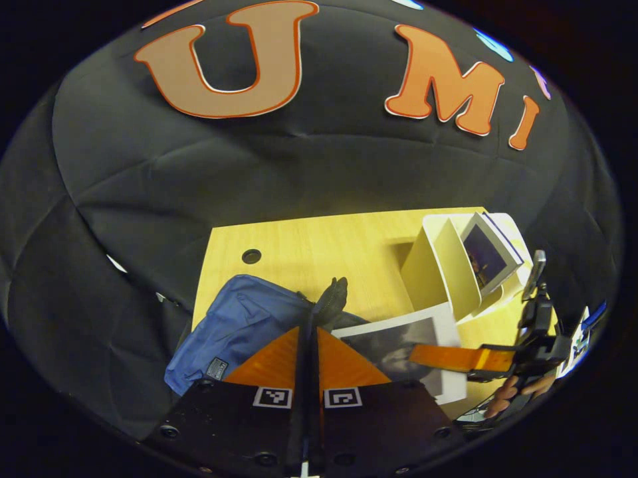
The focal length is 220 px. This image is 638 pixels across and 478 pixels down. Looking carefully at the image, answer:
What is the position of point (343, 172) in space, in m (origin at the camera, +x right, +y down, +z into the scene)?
(0.065, -0.191, 0.511)

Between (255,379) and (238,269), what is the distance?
496mm

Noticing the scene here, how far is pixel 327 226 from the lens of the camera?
0.650m

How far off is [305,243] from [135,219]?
0.496m

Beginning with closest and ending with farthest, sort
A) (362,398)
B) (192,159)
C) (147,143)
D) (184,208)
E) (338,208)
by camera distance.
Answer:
(362,398) < (147,143) < (192,159) < (184,208) < (338,208)

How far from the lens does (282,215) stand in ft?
2.086

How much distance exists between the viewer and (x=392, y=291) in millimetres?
499

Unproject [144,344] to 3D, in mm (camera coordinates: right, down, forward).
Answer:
(-550, 384, 422)

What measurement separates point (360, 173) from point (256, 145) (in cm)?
26.9

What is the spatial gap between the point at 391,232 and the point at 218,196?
0.520m

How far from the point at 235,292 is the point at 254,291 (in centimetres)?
3.6

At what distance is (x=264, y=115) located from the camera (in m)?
0.338

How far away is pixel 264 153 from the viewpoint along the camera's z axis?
1.396ft

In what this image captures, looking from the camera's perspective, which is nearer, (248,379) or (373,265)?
(248,379)

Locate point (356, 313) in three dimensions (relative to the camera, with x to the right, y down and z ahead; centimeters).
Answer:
(8.9, 19.2, 45.5)

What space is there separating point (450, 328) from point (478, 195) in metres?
0.781

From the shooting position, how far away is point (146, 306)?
1.693ft

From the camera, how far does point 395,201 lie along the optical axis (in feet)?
2.129

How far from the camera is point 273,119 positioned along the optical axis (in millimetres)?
349

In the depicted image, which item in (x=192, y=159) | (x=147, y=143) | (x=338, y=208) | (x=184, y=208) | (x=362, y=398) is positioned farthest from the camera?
(x=338, y=208)

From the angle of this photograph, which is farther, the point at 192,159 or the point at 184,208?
the point at 184,208

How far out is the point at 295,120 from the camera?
1.173 feet

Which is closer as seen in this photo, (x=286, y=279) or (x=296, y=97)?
(x=296, y=97)
